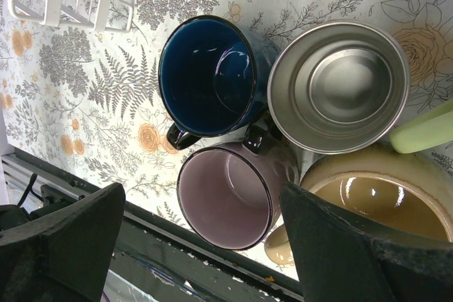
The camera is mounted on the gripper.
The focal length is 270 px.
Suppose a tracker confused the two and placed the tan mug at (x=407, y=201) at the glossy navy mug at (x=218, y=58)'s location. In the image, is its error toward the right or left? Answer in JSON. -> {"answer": "left"}
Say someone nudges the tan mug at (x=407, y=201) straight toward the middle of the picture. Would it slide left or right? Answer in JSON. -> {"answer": "left"}
